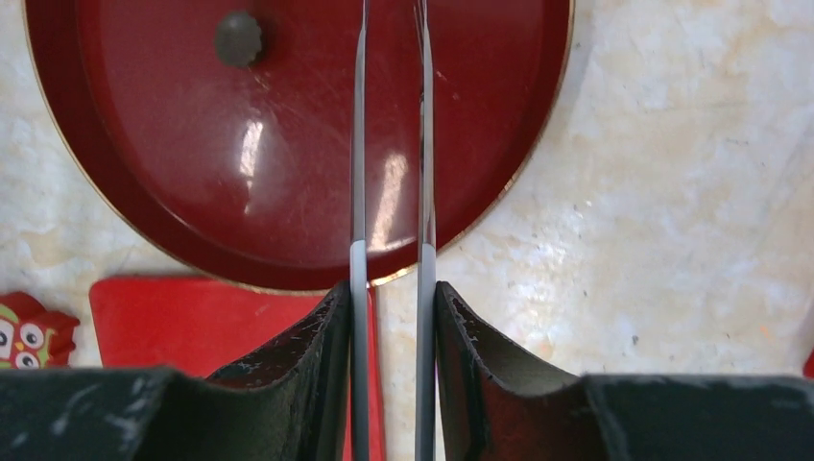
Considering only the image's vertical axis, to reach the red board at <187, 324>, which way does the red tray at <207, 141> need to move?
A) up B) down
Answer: B
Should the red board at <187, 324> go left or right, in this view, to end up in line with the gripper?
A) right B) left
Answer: A
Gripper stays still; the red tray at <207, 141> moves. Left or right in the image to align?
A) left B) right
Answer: B
